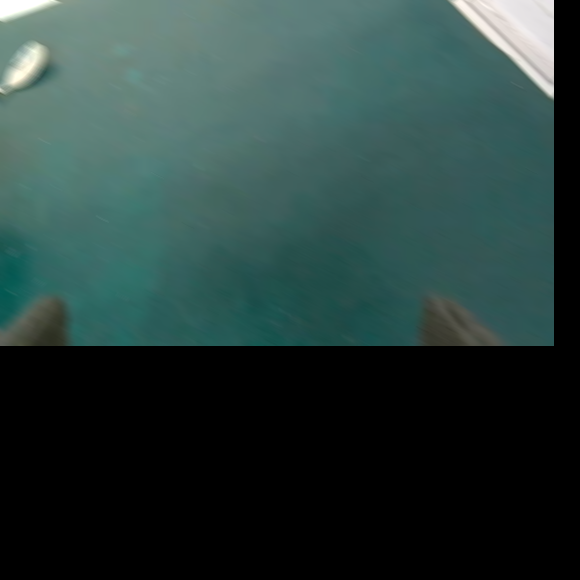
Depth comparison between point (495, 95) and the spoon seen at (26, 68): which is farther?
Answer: the spoon seen at (26, 68)
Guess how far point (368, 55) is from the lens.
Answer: about 33.2 centimetres
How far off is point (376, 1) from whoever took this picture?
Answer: about 36.5 centimetres
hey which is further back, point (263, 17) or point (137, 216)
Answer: point (263, 17)
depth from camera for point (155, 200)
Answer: about 28.0 centimetres
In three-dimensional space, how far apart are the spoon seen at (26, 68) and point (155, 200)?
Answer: about 22.2 centimetres
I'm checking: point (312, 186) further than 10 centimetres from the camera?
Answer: yep
